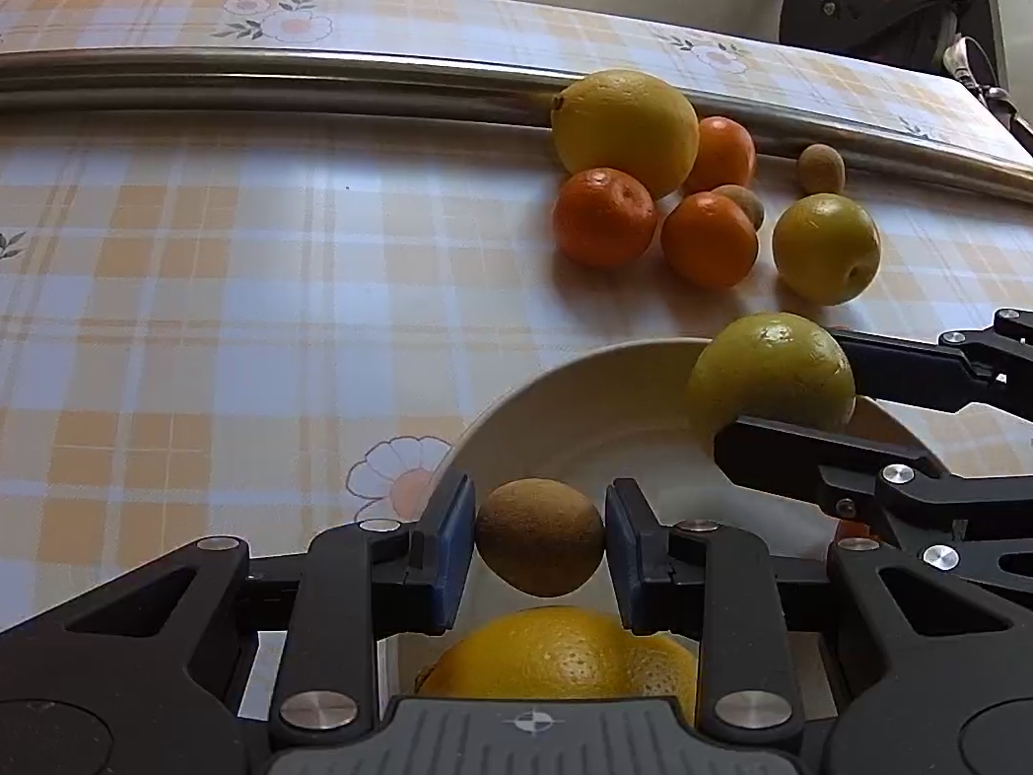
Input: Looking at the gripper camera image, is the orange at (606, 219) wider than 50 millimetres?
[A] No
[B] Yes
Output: A
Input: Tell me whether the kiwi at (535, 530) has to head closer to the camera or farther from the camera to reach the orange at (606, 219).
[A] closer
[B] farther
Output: B
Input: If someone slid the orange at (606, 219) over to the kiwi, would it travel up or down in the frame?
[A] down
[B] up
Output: A
